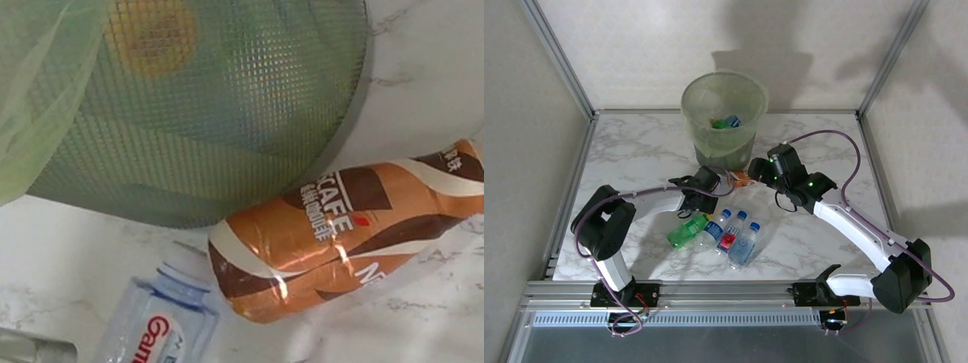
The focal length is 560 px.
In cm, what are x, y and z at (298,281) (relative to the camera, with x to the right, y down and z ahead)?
(2.6, 4.6, 25.5)

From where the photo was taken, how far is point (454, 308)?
0.27 meters

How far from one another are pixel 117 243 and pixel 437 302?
22.4 cm

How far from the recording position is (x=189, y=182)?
266 mm

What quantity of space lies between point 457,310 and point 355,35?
0.15 m

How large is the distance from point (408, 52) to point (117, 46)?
0.19 meters

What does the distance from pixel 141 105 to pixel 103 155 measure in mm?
28

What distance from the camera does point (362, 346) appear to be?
0.28 m

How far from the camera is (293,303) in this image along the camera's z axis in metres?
0.26

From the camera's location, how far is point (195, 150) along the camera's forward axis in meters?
0.25

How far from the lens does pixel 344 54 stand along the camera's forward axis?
0.29 metres

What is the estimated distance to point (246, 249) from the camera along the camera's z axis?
266 mm

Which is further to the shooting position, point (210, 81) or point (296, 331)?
point (296, 331)

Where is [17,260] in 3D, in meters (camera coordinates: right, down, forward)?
(-0.171, 0.061, 0.446)

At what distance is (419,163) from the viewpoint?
0.26 metres

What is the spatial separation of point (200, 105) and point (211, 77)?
0.042 feet

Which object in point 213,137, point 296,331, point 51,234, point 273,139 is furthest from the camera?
point 51,234

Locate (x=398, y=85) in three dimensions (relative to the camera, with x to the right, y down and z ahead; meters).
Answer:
(0.090, -0.055, 0.316)

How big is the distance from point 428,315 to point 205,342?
0.13 meters

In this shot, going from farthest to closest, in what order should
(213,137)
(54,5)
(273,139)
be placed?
(273,139), (213,137), (54,5)

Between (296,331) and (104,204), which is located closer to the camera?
(104,204)

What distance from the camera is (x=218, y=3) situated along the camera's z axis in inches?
8.08

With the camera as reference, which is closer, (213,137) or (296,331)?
(213,137)
